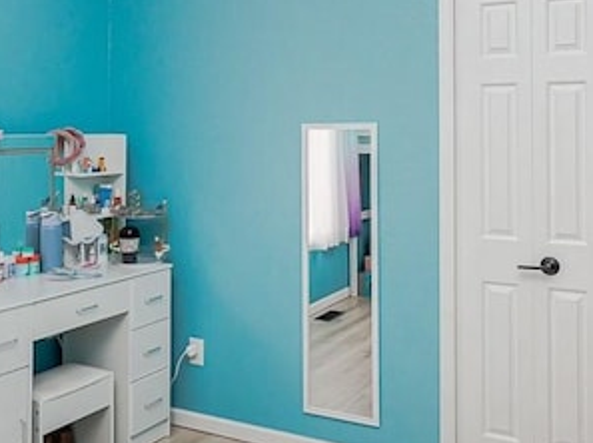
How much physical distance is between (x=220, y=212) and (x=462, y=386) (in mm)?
1334

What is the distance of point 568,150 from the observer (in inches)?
116

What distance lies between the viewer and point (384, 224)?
3.27 m

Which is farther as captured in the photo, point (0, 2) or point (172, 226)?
point (172, 226)

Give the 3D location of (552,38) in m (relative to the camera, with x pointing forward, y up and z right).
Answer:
(2.92, 0.71, 0.97)

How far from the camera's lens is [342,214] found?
337 centimetres

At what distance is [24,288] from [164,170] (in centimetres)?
107

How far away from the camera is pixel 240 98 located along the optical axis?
11.6ft

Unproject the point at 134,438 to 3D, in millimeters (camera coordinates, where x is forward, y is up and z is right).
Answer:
(3425, -971, -736)

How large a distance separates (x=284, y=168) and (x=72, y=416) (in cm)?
141

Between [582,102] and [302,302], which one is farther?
[302,302]

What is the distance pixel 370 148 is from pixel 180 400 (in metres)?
1.61

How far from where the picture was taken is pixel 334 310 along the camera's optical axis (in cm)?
343

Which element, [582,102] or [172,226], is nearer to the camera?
[582,102]

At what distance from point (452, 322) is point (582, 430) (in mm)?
592

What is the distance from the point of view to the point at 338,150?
3.35 metres

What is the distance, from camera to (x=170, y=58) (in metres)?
3.71

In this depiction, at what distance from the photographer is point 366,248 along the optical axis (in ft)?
10.9

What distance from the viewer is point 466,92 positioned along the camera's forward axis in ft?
10.1

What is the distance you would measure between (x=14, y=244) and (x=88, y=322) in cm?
49

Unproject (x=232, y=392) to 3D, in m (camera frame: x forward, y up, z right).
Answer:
(3.68, -0.81, -0.32)
